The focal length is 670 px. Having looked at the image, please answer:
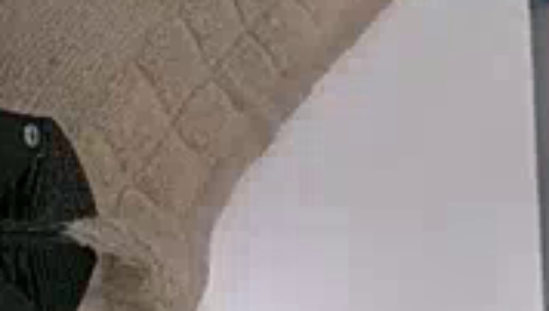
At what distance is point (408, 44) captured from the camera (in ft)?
1.185

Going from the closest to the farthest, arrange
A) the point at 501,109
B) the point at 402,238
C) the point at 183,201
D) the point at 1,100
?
the point at 1,100 < the point at 183,201 < the point at 402,238 < the point at 501,109

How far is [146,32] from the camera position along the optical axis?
10.31 inches

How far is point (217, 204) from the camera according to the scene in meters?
0.269

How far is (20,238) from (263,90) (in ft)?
0.458

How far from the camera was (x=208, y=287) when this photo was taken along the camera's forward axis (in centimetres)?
26.7

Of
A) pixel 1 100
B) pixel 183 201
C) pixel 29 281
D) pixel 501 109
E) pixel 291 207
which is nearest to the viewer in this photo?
pixel 29 281

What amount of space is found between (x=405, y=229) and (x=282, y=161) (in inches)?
3.39

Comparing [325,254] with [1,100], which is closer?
[1,100]

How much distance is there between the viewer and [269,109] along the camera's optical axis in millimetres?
292

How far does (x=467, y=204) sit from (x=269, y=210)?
0.142 metres

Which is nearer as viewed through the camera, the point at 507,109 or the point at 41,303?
the point at 41,303

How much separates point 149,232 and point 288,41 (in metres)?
0.112

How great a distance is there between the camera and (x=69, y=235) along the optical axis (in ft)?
0.625

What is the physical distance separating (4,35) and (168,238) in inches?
3.39

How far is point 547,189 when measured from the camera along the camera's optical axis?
6.426 feet

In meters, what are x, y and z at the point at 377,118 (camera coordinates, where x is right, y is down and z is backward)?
(0.053, -0.018, -0.340)

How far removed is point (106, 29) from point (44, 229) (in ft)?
0.311

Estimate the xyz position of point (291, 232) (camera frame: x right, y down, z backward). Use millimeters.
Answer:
(8, 35, -297)

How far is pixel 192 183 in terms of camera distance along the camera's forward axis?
0.264m

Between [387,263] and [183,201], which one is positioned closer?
[183,201]

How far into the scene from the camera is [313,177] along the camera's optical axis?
0.309 metres

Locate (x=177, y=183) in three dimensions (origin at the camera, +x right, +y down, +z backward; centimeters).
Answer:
(-3.6, 1.1, -25.9)
